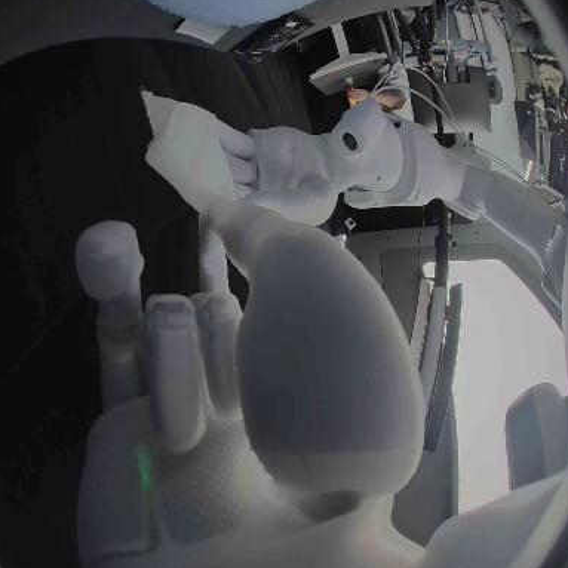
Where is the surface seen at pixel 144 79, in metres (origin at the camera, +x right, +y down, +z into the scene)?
(-0.426, -0.538, 0.404)

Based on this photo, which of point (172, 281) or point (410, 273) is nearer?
point (172, 281)

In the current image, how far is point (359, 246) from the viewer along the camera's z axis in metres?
2.662

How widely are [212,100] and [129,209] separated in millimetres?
594

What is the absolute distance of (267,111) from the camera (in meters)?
1.205

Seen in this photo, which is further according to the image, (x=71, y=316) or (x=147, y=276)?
(x=147, y=276)

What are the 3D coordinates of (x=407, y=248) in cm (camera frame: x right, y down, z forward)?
(158.2, -34.6, 231.8)

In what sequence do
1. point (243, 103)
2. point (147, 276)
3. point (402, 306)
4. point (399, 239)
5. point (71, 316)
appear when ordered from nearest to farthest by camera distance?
1. point (71, 316)
2. point (147, 276)
3. point (243, 103)
4. point (402, 306)
5. point (399, 239)

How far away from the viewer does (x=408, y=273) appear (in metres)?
2.027

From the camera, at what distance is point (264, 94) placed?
3.871 ft

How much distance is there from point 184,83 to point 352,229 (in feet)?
8.971

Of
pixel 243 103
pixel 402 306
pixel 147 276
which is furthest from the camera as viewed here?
pixel 402 306

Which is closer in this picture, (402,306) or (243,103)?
(243,103)

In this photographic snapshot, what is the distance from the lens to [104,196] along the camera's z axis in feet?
1.150

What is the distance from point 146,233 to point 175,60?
58.8 cm

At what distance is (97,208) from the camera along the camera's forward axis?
334mm

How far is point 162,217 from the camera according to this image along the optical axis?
0.522 metres

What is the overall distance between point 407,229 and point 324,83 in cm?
199.1

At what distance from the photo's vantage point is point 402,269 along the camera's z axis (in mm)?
2105

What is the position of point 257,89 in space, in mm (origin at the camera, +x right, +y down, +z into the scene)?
(-139, -1035, 1080)

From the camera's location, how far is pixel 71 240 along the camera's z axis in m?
0.282

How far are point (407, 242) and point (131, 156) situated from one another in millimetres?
2864

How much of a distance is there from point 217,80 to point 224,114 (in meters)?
0.154
